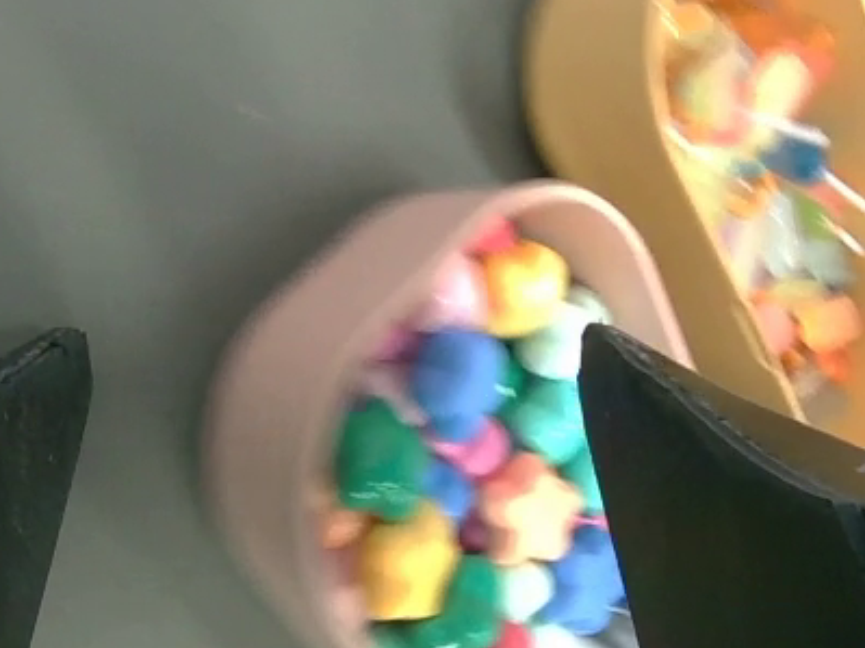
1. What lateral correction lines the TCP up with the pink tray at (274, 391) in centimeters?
1.1 left
